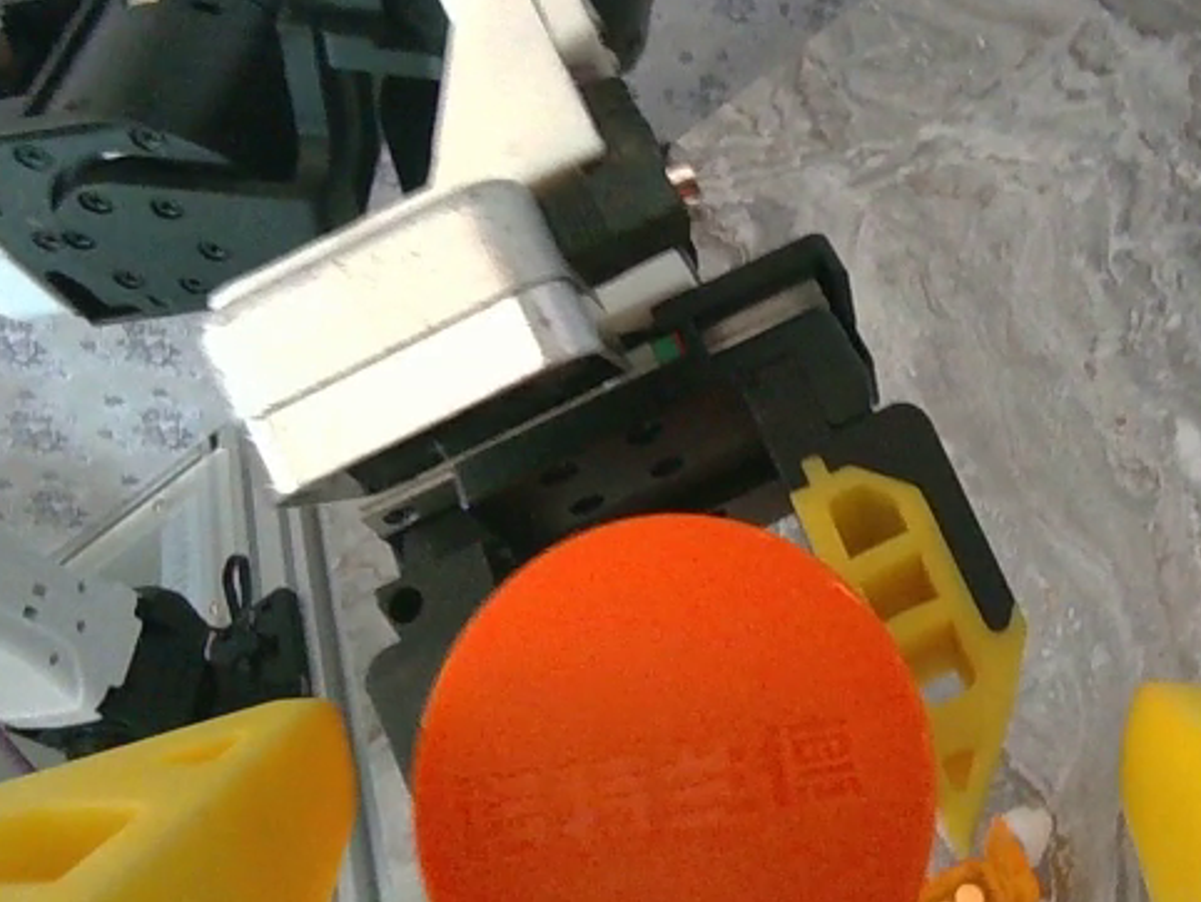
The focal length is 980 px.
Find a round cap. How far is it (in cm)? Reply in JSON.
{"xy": [674, 753], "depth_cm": 8.9}
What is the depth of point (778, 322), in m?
0.17
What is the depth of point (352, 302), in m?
0.10
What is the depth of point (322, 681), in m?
0.60
